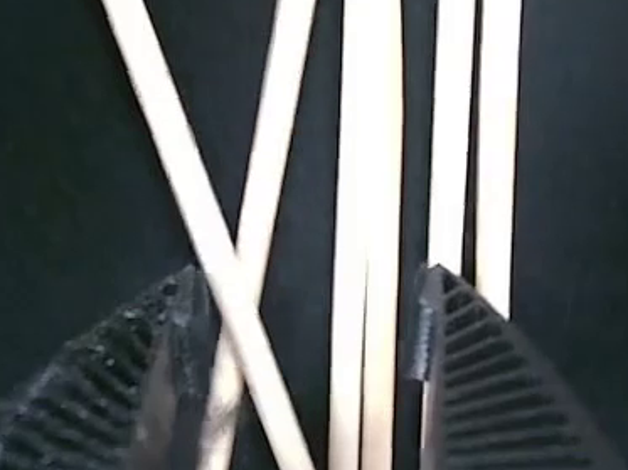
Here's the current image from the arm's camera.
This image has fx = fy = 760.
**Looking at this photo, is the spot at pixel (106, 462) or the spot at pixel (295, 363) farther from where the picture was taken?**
the spot at pixel (295, 363)

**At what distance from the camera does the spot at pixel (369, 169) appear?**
0.142 metres

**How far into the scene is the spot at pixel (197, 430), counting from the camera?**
0.152 metres

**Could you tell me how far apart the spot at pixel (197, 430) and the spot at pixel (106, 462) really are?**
0.060 metres

